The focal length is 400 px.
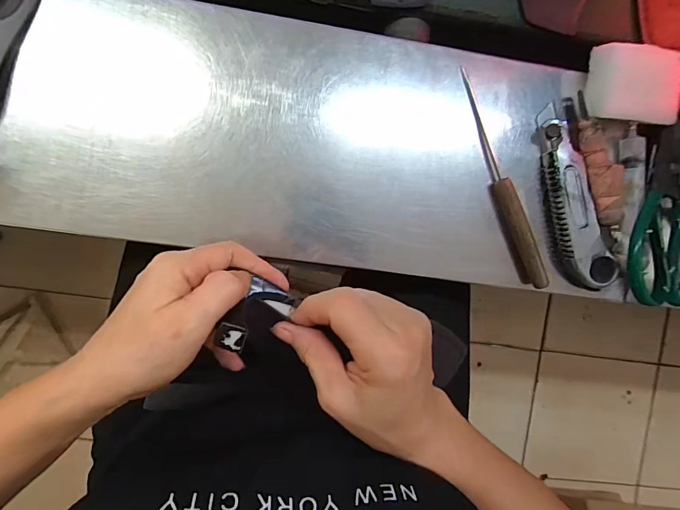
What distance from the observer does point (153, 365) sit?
0.21 meters

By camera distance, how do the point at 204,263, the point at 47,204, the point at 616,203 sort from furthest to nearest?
the point at 616,203 → the point at 47,204 → the point at 204,263

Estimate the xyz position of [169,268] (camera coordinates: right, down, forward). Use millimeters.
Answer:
(-99, 8, 229)

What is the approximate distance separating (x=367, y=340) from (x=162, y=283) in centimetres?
12.0

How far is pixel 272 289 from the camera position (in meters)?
0.27

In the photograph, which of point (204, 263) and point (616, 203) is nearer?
point (204, 263)

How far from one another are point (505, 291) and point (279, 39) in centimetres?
108.6

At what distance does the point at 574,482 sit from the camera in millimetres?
1365

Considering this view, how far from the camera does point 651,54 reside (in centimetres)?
33.5

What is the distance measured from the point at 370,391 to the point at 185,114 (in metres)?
0.26

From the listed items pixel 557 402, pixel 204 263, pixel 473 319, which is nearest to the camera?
pixel 204 263

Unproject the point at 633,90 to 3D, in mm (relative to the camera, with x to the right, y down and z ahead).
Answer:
(244, -136, 334)

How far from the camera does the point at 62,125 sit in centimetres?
30.9

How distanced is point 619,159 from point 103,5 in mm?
452

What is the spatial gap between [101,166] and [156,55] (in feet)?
0.33

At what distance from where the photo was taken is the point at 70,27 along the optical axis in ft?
0.99

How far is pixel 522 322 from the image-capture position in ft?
4.02

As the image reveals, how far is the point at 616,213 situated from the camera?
0.35 meters

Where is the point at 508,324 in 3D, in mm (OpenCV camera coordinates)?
(516, 211, 1238)

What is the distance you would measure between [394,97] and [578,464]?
154.5cm

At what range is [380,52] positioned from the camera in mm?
339

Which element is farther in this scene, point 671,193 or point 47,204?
point 671,193
